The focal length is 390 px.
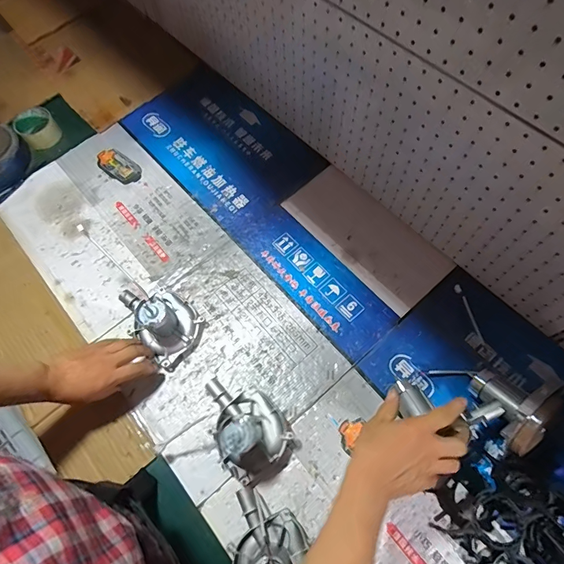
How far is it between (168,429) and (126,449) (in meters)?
0.070

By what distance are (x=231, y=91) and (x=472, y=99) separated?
2.123 ft

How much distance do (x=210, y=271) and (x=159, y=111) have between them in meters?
0.505

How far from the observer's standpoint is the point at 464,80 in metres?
0.474

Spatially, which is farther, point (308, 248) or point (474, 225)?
point (308, 248)

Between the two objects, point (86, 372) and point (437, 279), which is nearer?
point (86, 372)

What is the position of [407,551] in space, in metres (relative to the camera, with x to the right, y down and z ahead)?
(0.179, 0.383, 0.550)

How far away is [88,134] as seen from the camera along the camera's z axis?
978 millimetres

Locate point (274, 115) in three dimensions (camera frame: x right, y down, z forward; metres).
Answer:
(-0.018, -0.384, 0.893)

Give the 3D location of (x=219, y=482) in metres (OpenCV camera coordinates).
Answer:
(-0.096, 0.306, 0.589)

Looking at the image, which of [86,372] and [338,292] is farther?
[338,292]

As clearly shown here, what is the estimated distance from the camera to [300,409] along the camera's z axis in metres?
0.628

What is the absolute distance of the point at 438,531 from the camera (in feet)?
1.832

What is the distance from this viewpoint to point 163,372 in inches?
25.86

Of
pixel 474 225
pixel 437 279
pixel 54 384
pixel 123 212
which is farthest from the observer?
pixel 123 212

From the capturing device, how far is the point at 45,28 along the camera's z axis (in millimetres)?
1269

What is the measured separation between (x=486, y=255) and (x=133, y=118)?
86.8 centimetres

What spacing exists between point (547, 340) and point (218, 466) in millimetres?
577

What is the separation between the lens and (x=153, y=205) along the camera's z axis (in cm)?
83.0

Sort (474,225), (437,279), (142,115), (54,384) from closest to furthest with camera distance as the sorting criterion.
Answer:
(54,384) → (474,225) → (437,279) → (142,115)

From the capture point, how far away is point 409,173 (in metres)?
0.652

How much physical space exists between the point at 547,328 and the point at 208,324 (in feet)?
1.864

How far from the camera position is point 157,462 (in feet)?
1.990
